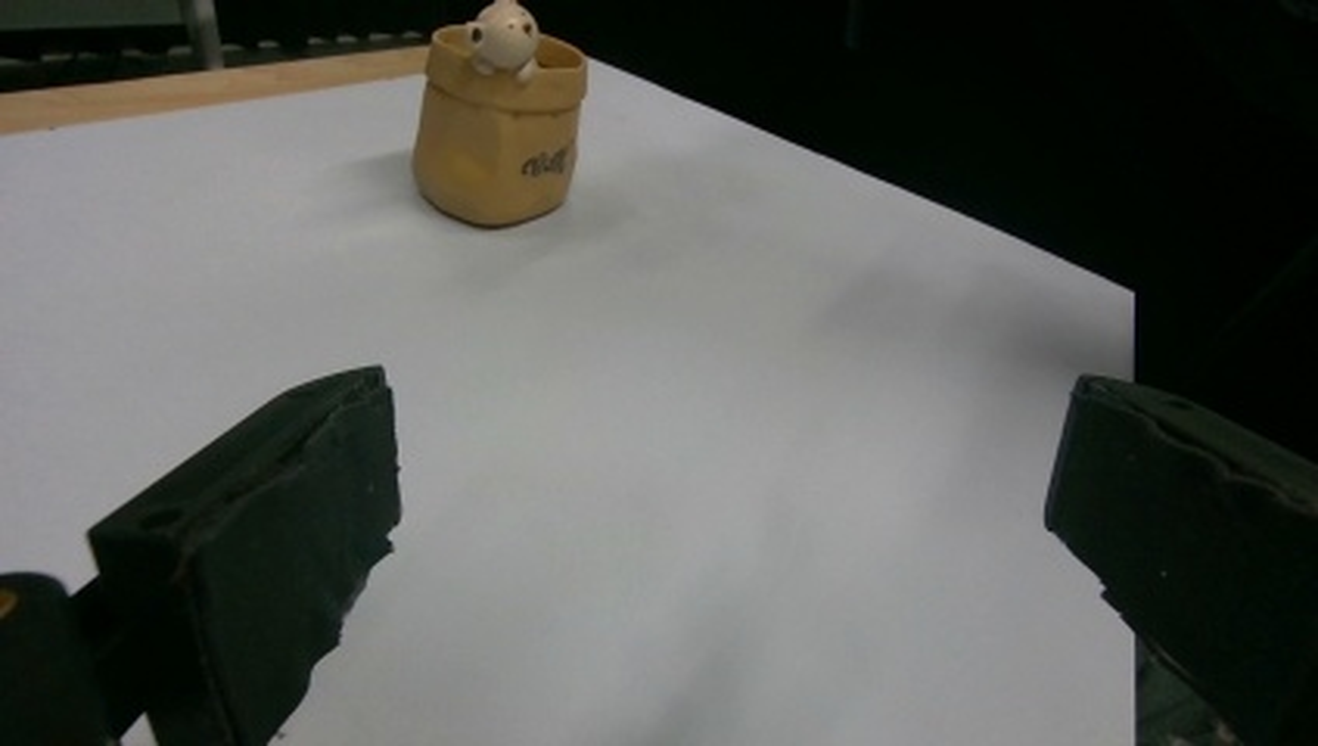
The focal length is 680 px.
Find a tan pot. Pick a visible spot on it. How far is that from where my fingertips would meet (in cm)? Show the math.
Where the fingertips would meet: at (716, 418), depth ≈ 11.4 cm
Tan pot: at (495, 132), depth ≈ 31.2 cm
Forward = object depth - fingertip depth = 31.2 - 11.4 = 19.8 cm
Right of the fingertips ≈ -8.5 cm
Down from the fingertips ≈ -11.9 cm
Total distance = √(forward² + right² + down²) = √(19.8² + (-8.5)² + (-11.9)²) = 24.6 cm
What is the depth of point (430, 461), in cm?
22.0
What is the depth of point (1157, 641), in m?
0.071
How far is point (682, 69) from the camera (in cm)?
65.6
